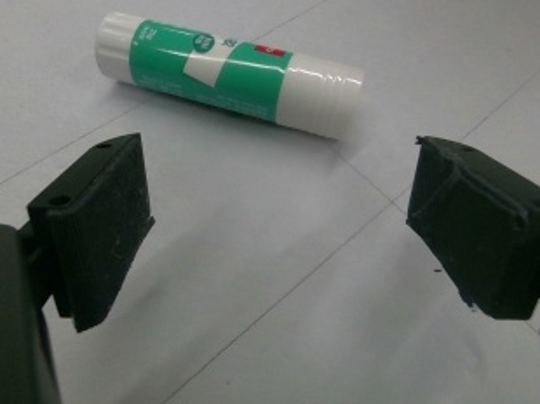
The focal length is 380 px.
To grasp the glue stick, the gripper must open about 24 mm.
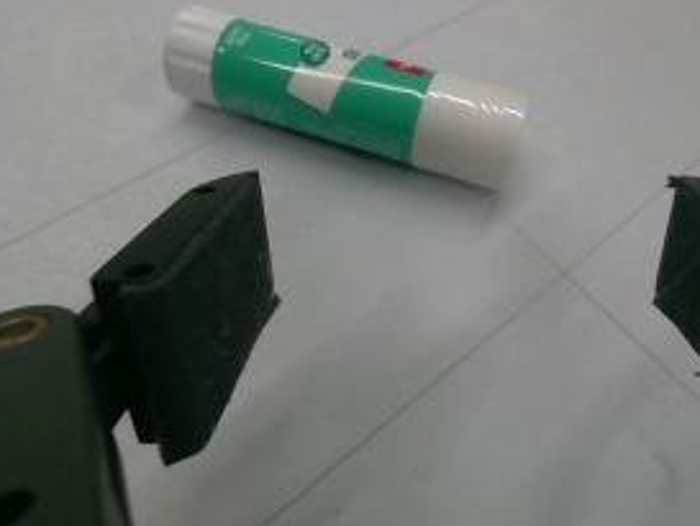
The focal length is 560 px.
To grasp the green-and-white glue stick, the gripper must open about 24 mm.
